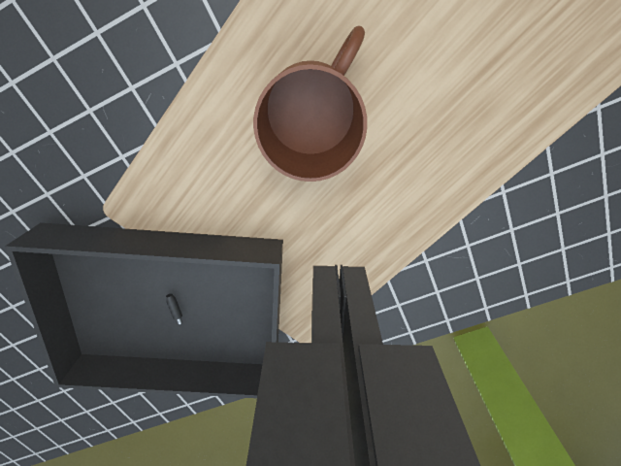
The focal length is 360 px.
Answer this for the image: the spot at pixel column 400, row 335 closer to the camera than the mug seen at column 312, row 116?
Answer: Nope.
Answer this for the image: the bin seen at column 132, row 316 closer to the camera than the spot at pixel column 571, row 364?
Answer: Yep.
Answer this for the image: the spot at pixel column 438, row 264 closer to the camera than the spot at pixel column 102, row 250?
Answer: Nope.
